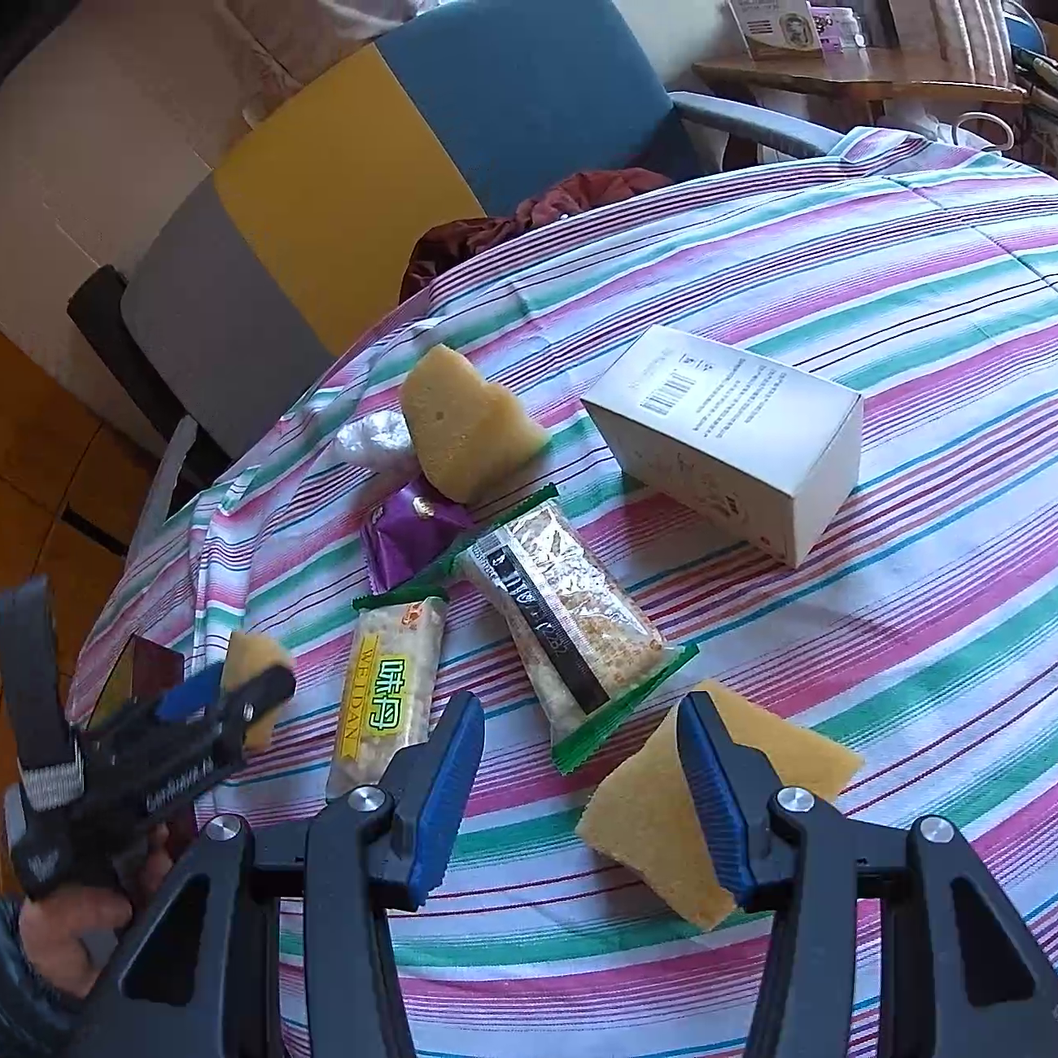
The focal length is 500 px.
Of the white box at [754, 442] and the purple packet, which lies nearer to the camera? Looking at the white box at [754, 442] and the purple packet, the camera sits closer to the white box.
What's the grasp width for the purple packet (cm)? Width-wise, the purple packet comes in at 3.8 cm.
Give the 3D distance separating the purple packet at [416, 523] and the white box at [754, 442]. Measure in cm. From the purple packet at [416, 523] to the white box at [754, 442] it is 15.6 cm.
